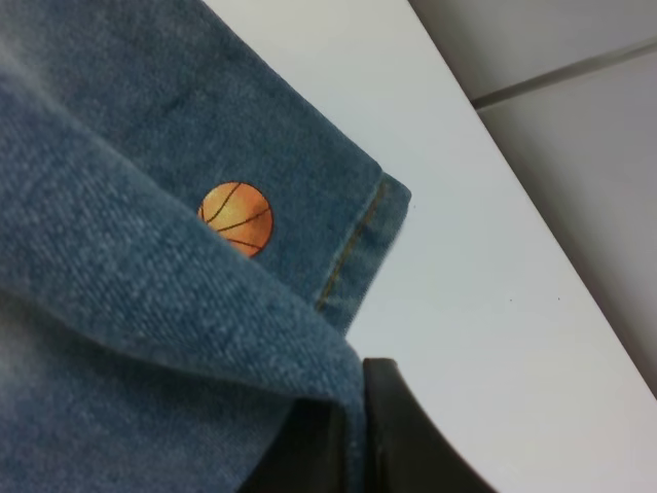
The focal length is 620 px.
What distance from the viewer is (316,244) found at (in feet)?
0.812

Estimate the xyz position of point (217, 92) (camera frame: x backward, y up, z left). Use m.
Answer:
(-0.231, 0.057, 0.041)

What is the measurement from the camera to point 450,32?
260 millimetres

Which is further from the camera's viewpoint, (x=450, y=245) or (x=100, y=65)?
(x=450, y=245)

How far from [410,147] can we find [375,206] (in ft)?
0.099

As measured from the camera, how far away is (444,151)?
0.273 metres

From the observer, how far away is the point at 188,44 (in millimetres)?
224

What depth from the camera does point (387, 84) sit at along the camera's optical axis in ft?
0.852

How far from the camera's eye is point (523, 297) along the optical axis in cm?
29.0

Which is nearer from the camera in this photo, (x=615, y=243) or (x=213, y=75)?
(x=213, y=75)

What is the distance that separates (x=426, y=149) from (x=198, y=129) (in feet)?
0.319

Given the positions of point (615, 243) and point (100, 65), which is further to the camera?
point (615, 243)

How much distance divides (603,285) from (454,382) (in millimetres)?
98

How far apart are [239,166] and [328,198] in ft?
0.125

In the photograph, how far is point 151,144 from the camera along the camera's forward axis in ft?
0.723

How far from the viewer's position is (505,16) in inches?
9.11

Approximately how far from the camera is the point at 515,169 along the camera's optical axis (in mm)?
295

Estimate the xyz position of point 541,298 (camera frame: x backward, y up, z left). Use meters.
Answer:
(-0.295, -0.025, -0.100)

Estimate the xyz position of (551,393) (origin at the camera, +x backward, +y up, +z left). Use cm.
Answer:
(-29.6, -6.9, -10.5)

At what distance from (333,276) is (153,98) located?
0.095m

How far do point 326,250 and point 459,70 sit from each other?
100 mm
